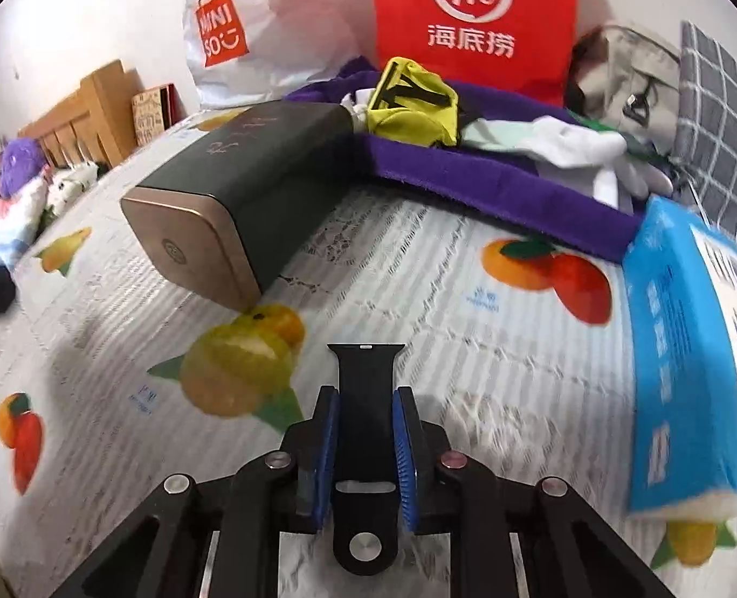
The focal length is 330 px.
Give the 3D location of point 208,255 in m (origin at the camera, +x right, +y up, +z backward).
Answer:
(-0.069, 0.019, -0.132)

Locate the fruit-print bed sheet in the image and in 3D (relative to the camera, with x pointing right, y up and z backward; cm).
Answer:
(413, 291), at (2.2, 0.4, -16.4)

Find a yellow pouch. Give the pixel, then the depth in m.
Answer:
[413, 102], 0.232 m

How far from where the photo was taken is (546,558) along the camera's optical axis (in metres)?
0.046

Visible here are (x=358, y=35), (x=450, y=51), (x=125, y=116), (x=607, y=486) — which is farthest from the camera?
(x=125, y=116)

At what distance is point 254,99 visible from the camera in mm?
360

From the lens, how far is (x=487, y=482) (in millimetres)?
65

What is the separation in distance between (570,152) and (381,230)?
0.491 ft

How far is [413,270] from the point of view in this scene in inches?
6.80

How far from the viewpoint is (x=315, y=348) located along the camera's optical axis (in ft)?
0.477

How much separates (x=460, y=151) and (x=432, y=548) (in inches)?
10.37

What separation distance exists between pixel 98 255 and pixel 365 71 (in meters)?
0.348

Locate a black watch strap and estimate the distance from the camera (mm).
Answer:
[366, 377], 134 mm

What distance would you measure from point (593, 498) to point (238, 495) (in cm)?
13.0

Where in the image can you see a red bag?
(473, 16)

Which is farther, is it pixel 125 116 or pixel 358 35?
pixel 125 116

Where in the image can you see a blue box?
(699, 355)

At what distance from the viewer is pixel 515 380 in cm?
13.1

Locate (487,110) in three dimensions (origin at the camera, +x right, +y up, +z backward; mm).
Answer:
(129, 206, -304)

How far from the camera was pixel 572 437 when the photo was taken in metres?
0.112

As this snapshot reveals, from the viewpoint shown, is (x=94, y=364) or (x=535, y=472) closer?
(x=535, y=472)

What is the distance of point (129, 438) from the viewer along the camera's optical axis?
11.3 cm

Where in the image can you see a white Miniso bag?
[252, 27]
